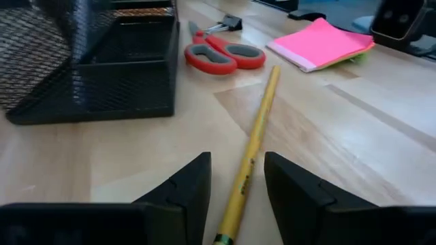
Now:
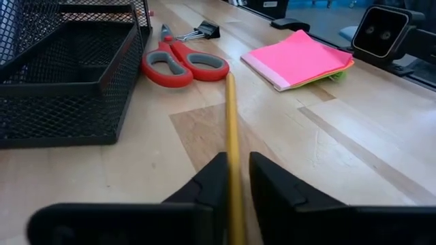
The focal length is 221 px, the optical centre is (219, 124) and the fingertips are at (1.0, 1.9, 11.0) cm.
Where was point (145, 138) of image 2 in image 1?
[197, 111]
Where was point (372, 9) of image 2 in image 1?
out of view
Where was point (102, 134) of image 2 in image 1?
[164, 106]
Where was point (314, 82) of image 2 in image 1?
[337, 64]
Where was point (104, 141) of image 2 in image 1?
[165, 113]
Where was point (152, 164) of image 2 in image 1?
[209, 130]
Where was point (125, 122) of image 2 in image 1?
[176, 100]
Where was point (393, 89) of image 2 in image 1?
[412, 68]
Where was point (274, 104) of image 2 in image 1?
[302, 83]
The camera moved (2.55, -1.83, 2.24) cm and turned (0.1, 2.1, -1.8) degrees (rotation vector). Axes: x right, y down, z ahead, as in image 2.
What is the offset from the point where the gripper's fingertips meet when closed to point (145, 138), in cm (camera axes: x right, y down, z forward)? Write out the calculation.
Match in image 1: (197, 111)
Lens distortion: small
Without the rotation = (197, 111) rotated by (-0.1, -2.1, 1.8) degrees = (189, 111)
Shift in x = 189 - 145 = 44 px
Pixels from centre = 189 - 219 = -30 px
Depth = (focal length * move right - pixels from centre * move ahead) / shift = (221 * 2.55 - (-30) * 2.24) / 44 = (563.55 - (-67.2)) / 44 = 630.75 / 44 = 14.3 cm
Right of the camera = (x - centre x) * depth / focal length = (145 - 219) * 14.3 / 221 = -4.8 cm
Down from the camera = (y - centre y) * depth / focal length = (138 - 124) * 14.3 / 221 = 0.9 cm
From the fingertips = (right, down, depth) - fingertips = (-4.8, 0.9, 14.3) - (1.0, 1.9, 11.0) = (-5.8, -1.0, 3.3) cm
Between the fingers? no
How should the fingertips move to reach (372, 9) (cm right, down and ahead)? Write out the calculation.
Match in image 1: out of view, so can't triangulate
Depth: about 24.7 cm
Right of the camera: about 17.3 cm
Down from the camera: about -13.0 cm
From the fingertips = (right, down, depth) - fingertips = (17.3, -13.0, 24.7) - (1.0, 1.9, 11.0) = (16.3, -14.9, 13.7) cm
Between the fingers? no
